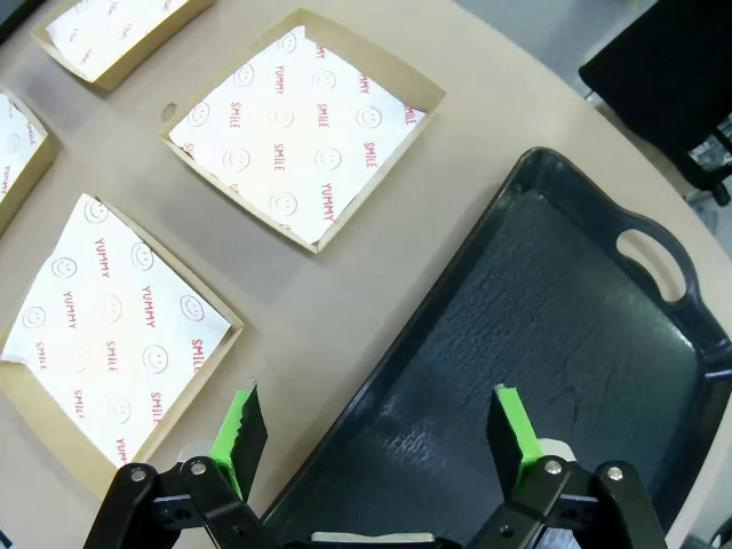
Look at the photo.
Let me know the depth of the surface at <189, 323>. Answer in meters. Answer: 0.238 m
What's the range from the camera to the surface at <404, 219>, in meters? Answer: 0.272 m
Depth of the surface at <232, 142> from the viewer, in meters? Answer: 0.264 m
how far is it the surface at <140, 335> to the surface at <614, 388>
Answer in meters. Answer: 0.335 m
